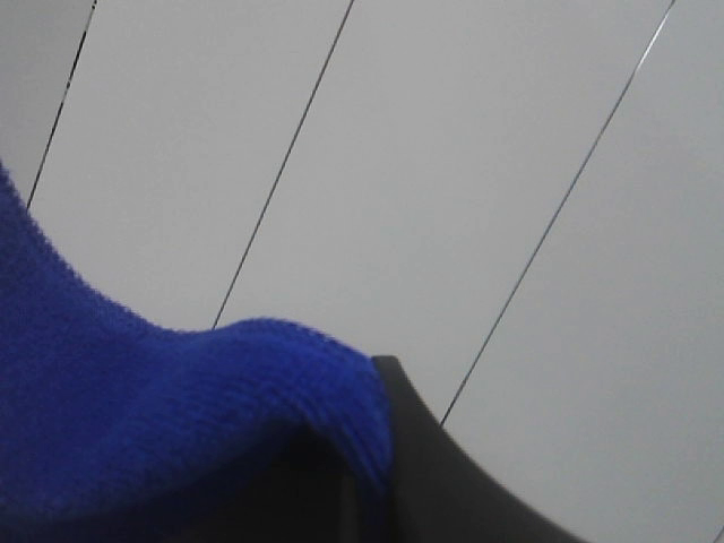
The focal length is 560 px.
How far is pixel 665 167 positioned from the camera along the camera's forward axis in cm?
69.6

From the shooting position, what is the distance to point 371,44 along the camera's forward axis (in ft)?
2.34

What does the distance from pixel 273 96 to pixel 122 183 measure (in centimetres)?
24.5

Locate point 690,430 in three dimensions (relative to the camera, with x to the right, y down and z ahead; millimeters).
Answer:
(427, 232, 744)

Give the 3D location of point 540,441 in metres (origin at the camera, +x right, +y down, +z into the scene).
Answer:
(0.241, 0.257, 0.773)

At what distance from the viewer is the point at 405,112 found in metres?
0.72

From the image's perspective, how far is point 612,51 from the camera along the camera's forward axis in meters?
0.68

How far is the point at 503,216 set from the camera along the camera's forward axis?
2.388 ft

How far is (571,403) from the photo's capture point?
75.9 centimetres

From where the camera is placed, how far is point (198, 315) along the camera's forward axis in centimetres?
80.3

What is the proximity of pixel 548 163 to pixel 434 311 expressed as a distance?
0.781 feet

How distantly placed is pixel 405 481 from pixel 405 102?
0.68m

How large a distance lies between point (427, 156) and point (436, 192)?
1.88 inches

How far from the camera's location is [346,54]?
721mm
